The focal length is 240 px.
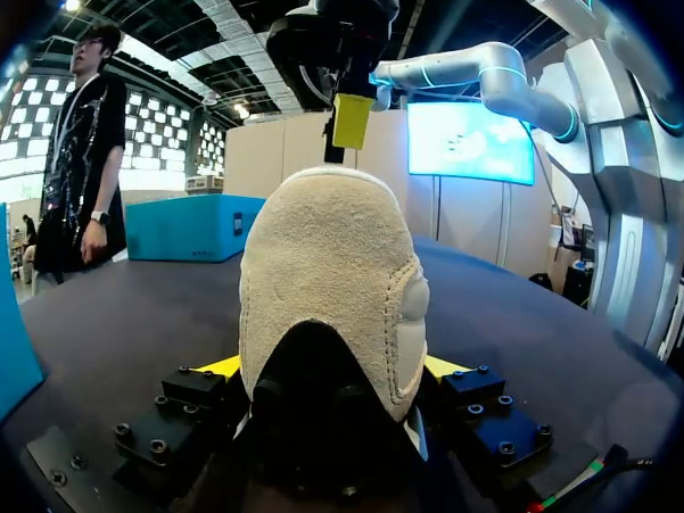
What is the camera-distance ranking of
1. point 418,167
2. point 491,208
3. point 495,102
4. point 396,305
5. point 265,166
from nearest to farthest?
point 396,305
point 495,102
point 418,167
point 491,208
point 265,166

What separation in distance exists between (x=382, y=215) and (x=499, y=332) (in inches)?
8.36

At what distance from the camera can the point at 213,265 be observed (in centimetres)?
42.8

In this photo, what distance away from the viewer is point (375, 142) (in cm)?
213.5

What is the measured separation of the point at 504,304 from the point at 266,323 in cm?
32.4

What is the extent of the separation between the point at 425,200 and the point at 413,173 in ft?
1.399

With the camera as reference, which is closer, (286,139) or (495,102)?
(495,102)

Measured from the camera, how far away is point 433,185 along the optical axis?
209.4cm

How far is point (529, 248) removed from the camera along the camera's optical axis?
2.166m

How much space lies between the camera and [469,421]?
0.176 ft

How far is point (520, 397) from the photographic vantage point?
0.110m

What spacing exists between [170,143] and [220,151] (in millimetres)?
1734

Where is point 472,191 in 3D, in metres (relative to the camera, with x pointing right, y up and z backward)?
(1.323, 0.663, -2.117)

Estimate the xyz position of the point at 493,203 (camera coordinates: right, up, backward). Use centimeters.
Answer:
(158.9, 57.2, -212.5)

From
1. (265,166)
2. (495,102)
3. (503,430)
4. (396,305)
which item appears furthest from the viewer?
(265,166)

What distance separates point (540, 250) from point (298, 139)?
3027 mm

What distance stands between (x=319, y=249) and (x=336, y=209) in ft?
0.048

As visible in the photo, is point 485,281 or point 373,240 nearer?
point 373,240

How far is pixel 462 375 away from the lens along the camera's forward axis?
3.02 inches

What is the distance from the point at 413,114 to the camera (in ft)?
5.615

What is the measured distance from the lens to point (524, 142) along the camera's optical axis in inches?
49.91

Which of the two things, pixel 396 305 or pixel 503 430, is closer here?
pixel 503 430

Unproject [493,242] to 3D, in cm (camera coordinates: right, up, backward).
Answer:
(161.7, 15.9, -220.6)
